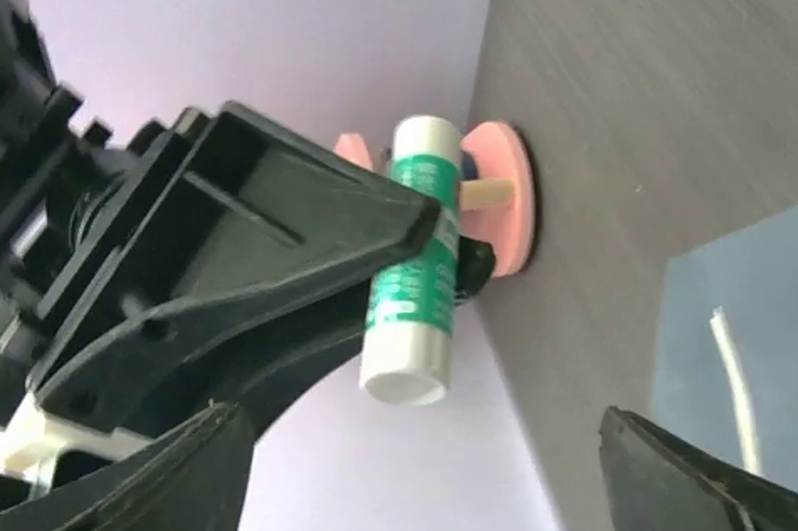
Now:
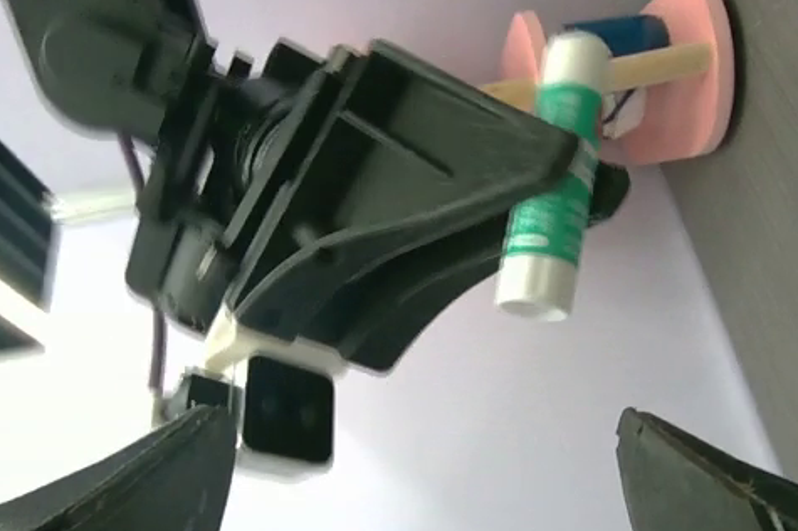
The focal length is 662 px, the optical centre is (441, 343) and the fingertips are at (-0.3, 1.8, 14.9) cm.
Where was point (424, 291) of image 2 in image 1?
[271, 378]
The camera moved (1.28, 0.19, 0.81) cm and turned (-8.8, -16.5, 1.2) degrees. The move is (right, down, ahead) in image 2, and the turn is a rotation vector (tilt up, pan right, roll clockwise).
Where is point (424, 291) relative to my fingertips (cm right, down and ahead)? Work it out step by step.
In image 1: (271, 378)
Lens distortion: small
With the camera's turn undone = (271, 378) rotated by (8.8, 16.5, -1.2) degrees = (465, 277)
Disparity in x = 465 - 424 = 41 px
Pixels from centre = 465 - 441 = 24 px
Depth = (focal length * move right - pixels from centre * move ahead) / disparity = (662 * 1.28 - 24 * 0.81) / 41 = (847.36 - 19.44) / 41 = 827.92 / 41 = 20.2 cm
Right of the camera = (x - centre x) * depth / focal length = (424 - 441) * 20.2 / 662 = -0.5 cm
Down from the camera = (y - centre y) * depth / focal length = (291 - 343) * 20.2 / 662 = -1.6 cm
From the fingertips = (right, down, depth) - fingertips = (-0.5, -1.6, 20.2) - (-0.3, 1.8, 14.9) = (-0.2, -3.4, 5.3) cm
Between the fingers? no
